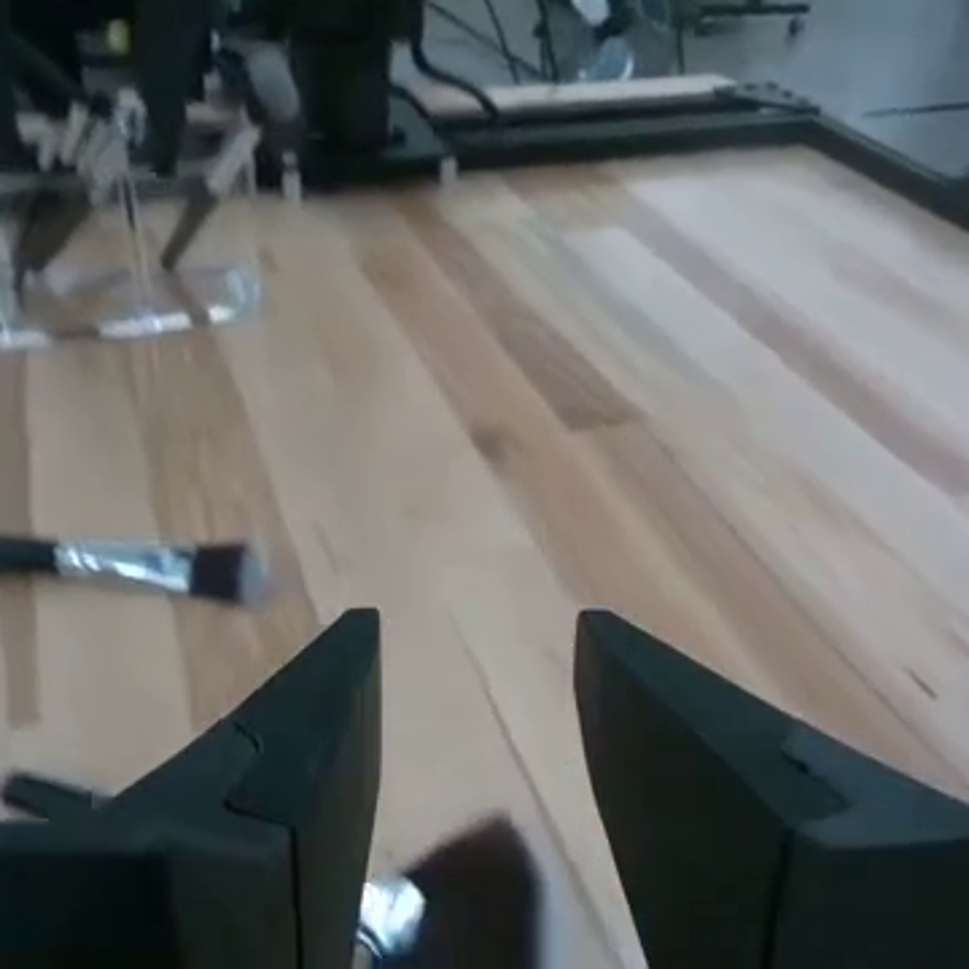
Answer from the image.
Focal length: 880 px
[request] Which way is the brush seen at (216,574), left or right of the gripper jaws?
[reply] Easy: left.
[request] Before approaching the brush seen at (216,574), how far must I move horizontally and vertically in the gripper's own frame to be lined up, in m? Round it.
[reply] Aligning the claw with the brush seen at (216,574) in gripper coordinates takes 0.07 metres left and 0.07 metres down.
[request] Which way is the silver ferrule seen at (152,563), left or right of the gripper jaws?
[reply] Easy: left.
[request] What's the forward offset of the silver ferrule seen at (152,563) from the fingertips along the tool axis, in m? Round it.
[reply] 0.17 metres forward.
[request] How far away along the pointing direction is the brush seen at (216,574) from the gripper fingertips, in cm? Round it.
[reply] About 17 centimetres, forward only.
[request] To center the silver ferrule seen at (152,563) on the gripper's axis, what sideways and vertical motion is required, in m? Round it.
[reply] It's 0.09 metres left and 0.07 metres down in the gripper's frame.
